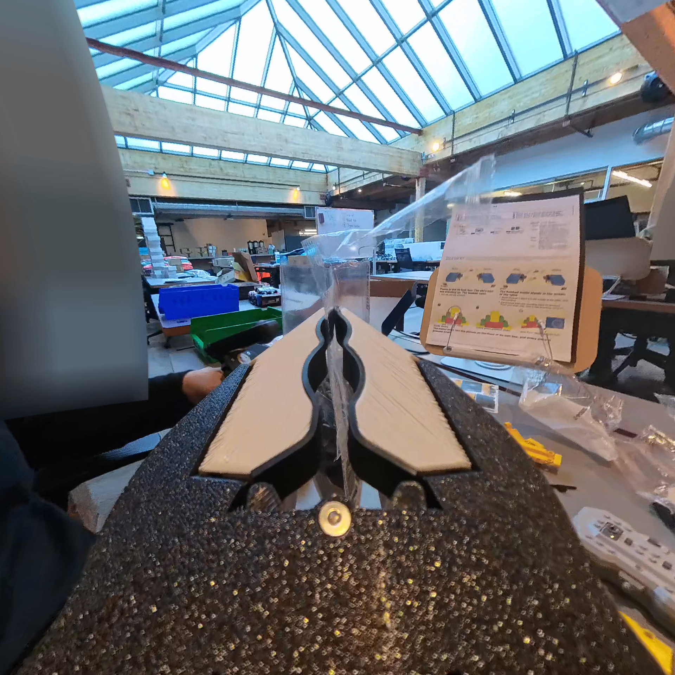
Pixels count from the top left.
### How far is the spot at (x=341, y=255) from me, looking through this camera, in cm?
~16.3 centimetres

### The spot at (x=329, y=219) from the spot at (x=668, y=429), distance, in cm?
~346.4 centimetres

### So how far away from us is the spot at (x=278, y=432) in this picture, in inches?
~2.8 inches

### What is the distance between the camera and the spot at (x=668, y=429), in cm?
~46.7 centimetres

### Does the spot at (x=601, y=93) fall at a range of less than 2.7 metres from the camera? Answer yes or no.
no

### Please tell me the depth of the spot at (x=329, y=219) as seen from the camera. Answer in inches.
~136.6 inches

